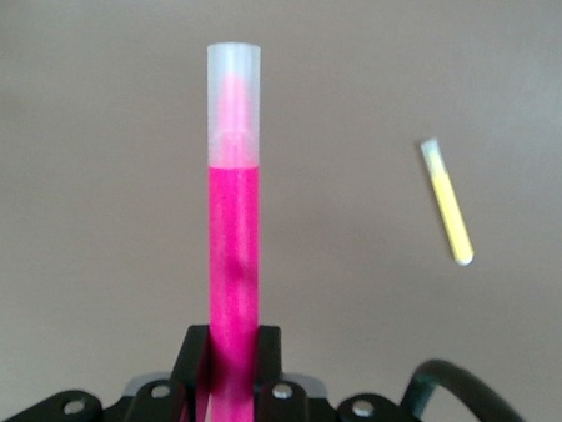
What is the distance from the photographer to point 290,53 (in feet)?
1.405

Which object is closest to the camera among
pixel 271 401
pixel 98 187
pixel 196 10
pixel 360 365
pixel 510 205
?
pixel 271 401

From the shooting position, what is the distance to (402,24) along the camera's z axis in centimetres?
42.8

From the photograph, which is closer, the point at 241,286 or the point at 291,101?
the point at 241,286

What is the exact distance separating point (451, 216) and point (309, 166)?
0.149 metres

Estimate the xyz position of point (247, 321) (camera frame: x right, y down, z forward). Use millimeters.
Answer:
(-10, 33, 149)

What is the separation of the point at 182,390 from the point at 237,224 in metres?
0.048

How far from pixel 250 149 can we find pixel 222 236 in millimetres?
27

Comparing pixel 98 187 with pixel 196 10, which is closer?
pixel 196 10

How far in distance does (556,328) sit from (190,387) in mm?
521

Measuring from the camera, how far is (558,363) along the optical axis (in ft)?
1.787

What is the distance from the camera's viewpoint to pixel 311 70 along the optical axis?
43.4 centimetres

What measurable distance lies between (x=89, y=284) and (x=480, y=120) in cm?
41.2

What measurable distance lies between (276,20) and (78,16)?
0.174 metres

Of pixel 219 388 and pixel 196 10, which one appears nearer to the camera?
pixel 219 388

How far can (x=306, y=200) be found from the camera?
0.469 m

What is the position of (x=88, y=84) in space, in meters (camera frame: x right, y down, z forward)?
(-0.174, -0.114, 0.424)

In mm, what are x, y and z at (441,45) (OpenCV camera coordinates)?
(147, -151, 436)

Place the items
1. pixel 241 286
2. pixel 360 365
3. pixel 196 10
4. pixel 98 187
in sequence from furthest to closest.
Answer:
pixel 360 365
pixel 98 187
pixel 196 10
pixel 241 286

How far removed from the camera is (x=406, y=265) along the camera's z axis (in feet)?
1.630

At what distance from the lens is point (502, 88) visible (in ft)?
1.480

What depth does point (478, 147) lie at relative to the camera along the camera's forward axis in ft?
1.530

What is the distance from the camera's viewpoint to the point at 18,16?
403 mm
